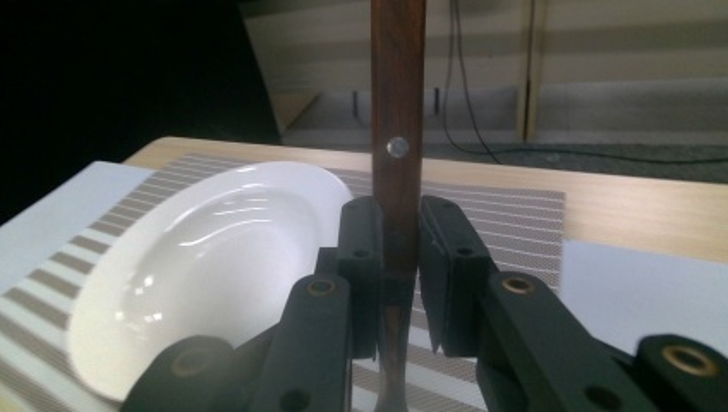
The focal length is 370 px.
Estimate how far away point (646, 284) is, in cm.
21.7
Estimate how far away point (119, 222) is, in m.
0.391
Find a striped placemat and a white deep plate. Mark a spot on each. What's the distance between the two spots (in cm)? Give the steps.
Striped placemat: at (517, 217), depth ~ 27.9 cm
White deep plate: at (196, 275), depth ~ 29.8 cm
Gap across the image ~ 25.3 cm
Depth gap = 29.8 - 27.9 = 1.9 cm
Distance = sqrt(gap across the image**2 + depth gap**2) = sqrt(25.3**2 + 1.9**2) = 25.4 cm
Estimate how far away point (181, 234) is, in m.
0.323
